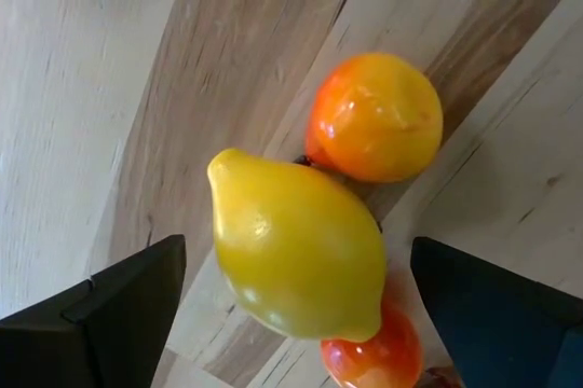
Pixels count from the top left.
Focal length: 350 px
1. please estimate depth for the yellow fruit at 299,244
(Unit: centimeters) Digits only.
8.3
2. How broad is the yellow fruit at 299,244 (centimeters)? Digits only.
4.4
